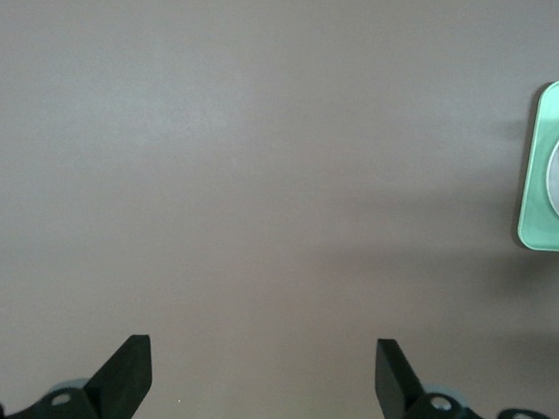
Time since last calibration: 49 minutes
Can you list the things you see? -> a mint-green object with a pale rounded part, a plain greyish surface, two black gripper fingers
What's the distance from my viewpoint to point x=493, y=251? -> 61.7 cm.
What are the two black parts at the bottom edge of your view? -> my gripper's fingers
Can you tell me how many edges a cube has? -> 12 edges
Tell me if point x=342, y=245 is beyond 30 cm from the camera. -> Yes.
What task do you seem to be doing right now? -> No clear task is under way; my open gripper is over a mostly empty surface.
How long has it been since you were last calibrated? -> It has been 49 minutes since my last calibration.
